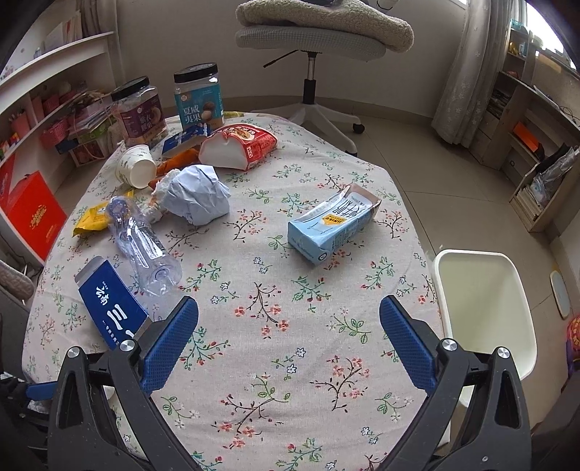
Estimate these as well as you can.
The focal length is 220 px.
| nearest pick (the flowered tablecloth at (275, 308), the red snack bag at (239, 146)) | The flowered tablecloth. |
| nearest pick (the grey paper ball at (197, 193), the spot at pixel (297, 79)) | The grey paper ball at (197, 193). |
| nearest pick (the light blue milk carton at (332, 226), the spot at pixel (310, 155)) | The light blue milk carton at (332, 226). |
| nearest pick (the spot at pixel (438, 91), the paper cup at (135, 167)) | The paper cup at (135, 167). |
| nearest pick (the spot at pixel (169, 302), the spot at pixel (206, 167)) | The spot at pixel (169, 302). |
